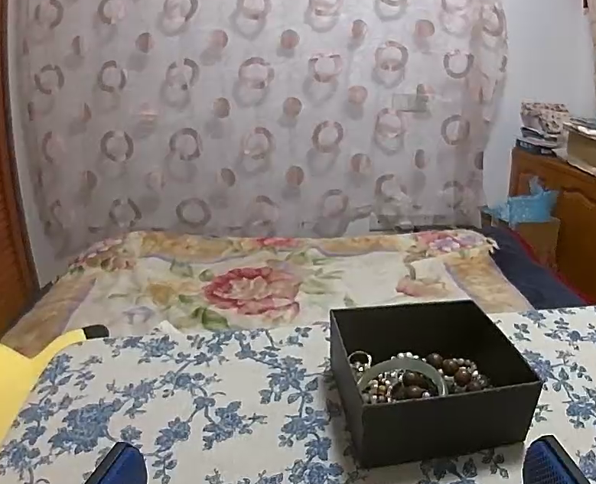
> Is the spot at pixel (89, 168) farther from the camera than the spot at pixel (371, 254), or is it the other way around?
spot at pixel (89, 168)
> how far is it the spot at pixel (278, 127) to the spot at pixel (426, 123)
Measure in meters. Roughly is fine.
0.7
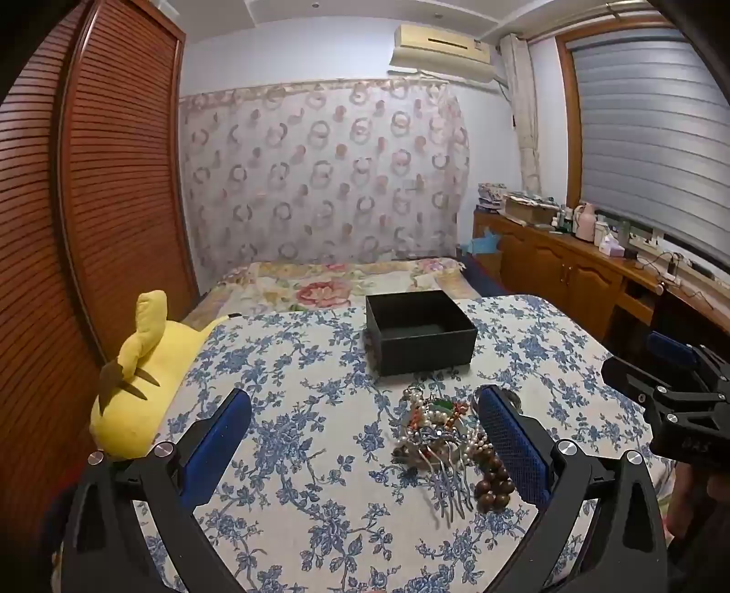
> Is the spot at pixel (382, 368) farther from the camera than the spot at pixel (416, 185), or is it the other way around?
spot at pixel (416, 185)
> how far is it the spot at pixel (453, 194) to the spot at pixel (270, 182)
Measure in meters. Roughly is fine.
1.5
